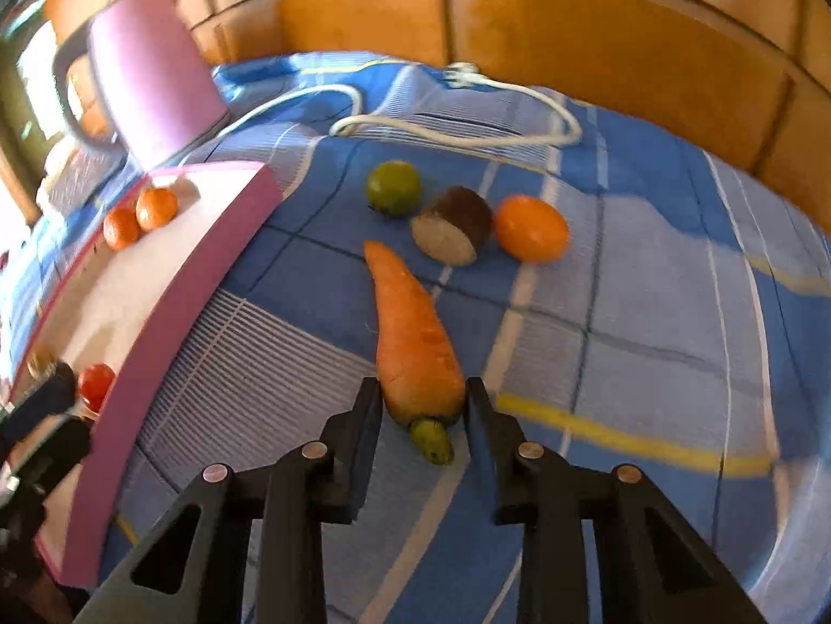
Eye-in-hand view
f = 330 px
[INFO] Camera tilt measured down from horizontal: 57°
